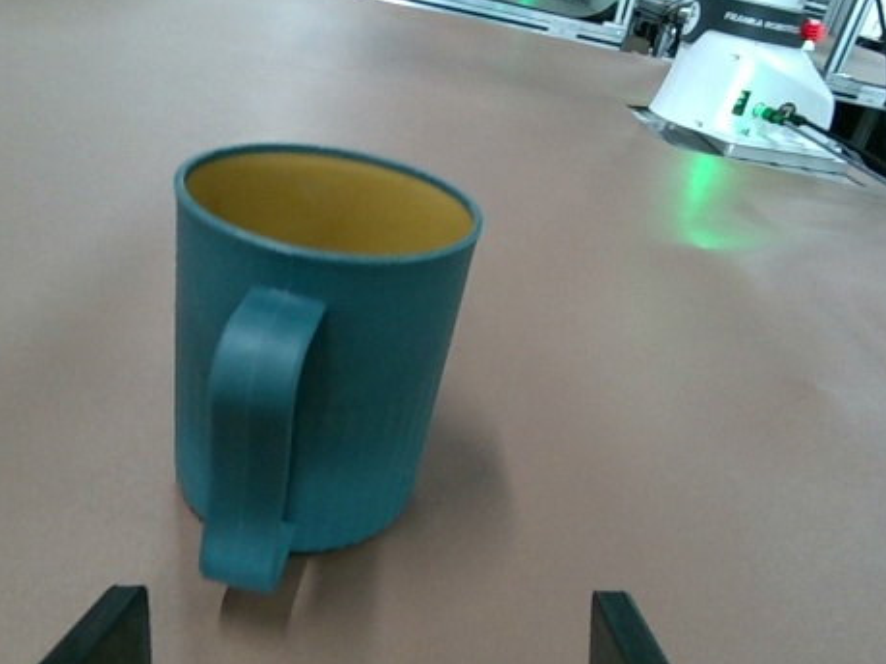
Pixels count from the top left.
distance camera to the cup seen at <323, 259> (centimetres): 17
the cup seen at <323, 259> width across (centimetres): 7
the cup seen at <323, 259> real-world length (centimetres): 12
